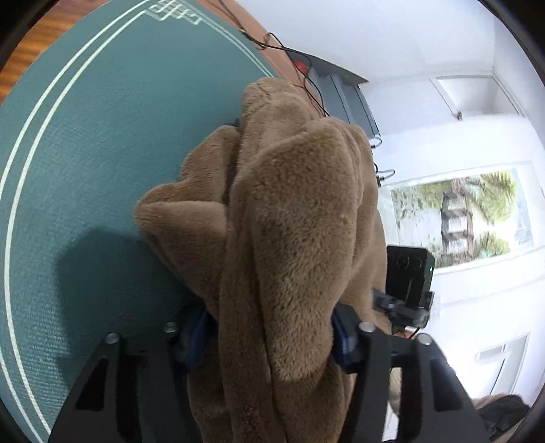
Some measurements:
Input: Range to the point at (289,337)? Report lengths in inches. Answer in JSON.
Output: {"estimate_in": 3}
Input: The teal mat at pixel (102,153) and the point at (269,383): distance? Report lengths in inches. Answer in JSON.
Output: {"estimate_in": 6}
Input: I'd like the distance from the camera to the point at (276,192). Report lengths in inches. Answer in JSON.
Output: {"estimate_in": 3}
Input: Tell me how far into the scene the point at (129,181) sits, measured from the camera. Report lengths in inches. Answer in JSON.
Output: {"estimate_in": 4}
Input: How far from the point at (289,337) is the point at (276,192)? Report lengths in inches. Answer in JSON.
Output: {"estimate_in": 2}
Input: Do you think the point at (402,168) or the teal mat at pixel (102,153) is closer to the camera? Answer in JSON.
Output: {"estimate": "teal mat at pixel (102,153)"}
